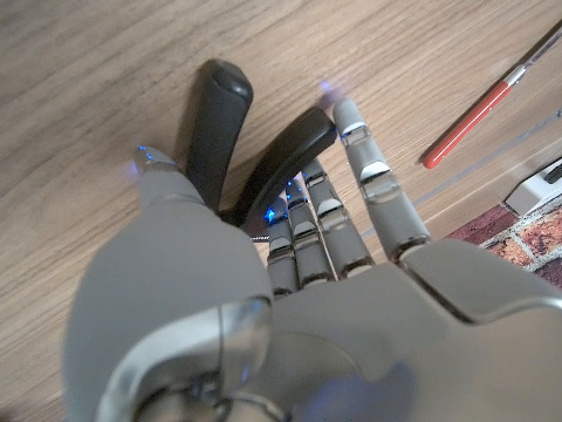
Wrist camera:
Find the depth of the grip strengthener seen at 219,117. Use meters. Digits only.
0.109
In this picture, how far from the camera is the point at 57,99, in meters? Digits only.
0.093
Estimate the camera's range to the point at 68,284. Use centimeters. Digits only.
15.0
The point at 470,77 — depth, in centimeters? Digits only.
18.7
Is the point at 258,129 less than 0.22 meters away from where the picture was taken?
yep
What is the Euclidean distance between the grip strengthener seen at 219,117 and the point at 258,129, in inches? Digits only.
1.3
